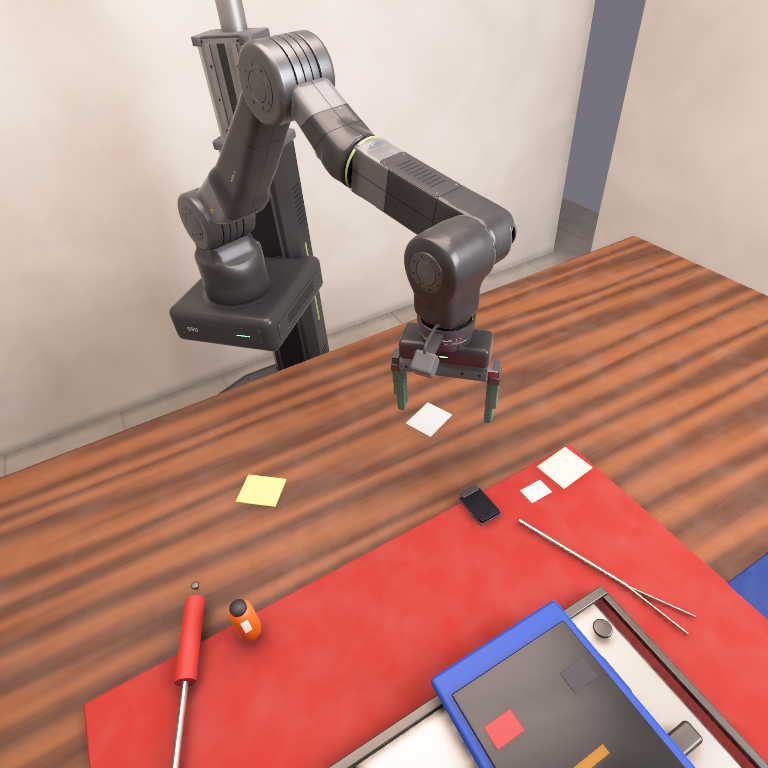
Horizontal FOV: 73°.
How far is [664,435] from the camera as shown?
30.33 inches

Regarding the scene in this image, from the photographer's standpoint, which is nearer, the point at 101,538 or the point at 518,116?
the point at 101,538

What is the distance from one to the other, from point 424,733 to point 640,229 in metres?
2.13

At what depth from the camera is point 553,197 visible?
2.47 m

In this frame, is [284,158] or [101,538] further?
[284,158]

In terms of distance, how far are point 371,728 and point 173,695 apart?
0.697ft

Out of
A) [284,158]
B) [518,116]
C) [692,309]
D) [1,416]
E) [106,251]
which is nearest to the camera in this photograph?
[692,309]

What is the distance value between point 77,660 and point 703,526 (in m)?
0.77

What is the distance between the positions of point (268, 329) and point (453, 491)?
57.8 cm

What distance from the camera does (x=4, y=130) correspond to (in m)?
1.36

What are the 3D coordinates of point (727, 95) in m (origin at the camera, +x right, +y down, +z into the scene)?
(1.096, -0.920, 1.644)

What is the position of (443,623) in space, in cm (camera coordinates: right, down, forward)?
(6.7, 27.0, 58.0)

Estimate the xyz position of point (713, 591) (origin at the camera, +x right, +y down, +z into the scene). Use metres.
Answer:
(0.375, 0.236, 0.587)

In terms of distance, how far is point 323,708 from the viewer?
525 mm

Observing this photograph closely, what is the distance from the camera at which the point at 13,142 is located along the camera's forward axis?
4.528ft

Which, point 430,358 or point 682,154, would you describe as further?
point 682,154

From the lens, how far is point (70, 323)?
171.4 centimetres

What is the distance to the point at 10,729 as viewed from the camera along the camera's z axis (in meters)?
0.54

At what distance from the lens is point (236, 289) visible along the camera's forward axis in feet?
3.65

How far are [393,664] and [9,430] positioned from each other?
184.3cm

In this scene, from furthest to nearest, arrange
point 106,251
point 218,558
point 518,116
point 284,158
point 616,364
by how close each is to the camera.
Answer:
point 518,116, point 106,251, point 284,158, point 616,364, point 218,558

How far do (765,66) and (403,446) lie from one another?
1.68 metres

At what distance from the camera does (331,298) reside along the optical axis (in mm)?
2173
